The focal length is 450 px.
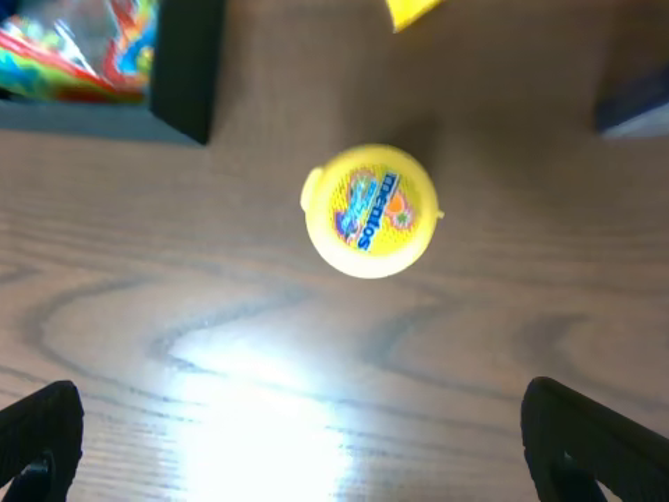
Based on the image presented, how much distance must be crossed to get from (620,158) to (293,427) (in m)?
0.251

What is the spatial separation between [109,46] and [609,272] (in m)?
0.315

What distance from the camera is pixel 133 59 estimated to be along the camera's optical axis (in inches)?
9.78

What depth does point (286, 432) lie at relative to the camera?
0.287m

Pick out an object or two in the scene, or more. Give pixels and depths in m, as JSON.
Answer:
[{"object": "round yellow tub", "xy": [371, 214], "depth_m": 0.188}]

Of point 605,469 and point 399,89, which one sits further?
point 399,89

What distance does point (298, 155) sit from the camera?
0.928 feet

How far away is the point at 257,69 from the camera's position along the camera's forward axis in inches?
11.17

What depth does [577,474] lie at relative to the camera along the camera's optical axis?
0.264 feet

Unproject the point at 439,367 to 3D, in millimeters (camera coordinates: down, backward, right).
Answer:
(70, -279, 63)

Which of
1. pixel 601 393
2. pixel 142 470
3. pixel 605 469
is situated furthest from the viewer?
pixel 142 470

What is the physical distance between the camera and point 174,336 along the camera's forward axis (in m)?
0.290

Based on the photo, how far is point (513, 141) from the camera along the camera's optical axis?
27.4cm

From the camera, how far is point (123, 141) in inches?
11.43

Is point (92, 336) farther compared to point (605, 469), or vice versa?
point (92, 336)

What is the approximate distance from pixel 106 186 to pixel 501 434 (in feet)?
0.968

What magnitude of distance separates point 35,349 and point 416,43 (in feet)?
1.061

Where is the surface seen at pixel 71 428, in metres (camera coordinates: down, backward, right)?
(0.037, -0.089, -0.055)
